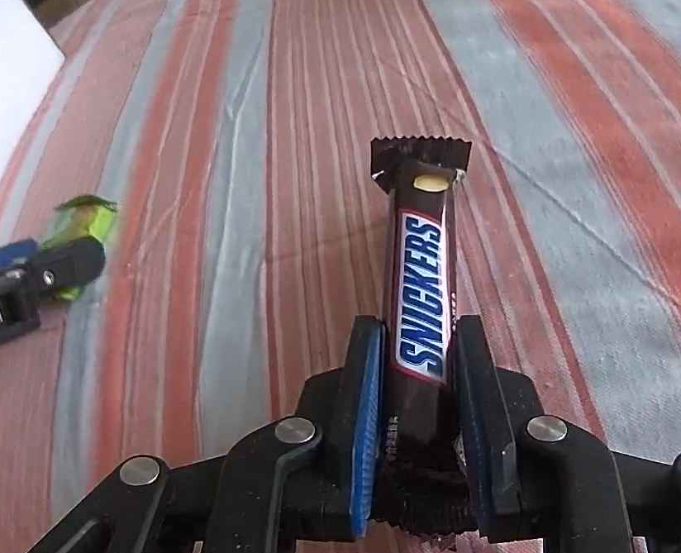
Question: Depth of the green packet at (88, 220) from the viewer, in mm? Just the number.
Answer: 216

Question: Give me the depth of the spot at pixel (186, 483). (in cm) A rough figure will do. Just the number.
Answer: 8

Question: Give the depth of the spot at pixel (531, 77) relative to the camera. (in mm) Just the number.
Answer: 165

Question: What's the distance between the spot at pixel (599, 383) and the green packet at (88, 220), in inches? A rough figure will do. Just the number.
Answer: 8

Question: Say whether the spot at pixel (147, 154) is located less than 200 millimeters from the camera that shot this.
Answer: no

